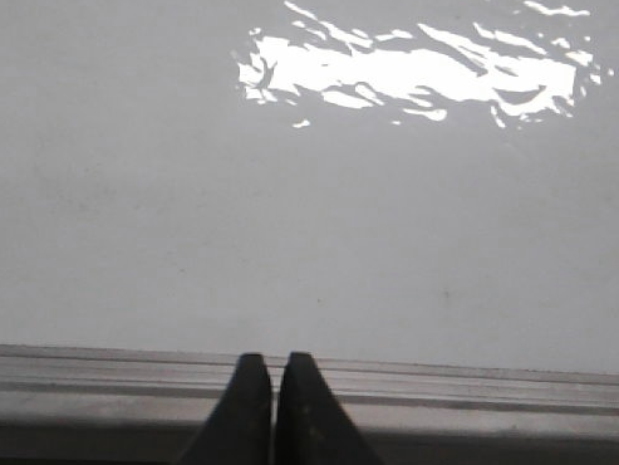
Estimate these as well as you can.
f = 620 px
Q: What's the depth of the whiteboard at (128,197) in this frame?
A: 17.0 cm
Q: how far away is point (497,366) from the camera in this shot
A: 18.0 cm
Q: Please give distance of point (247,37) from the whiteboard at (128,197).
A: 6.0 cm
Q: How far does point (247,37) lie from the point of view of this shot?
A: 18.3 cm
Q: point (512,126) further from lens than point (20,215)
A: yep
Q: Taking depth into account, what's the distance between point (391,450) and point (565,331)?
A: 6.4 cm
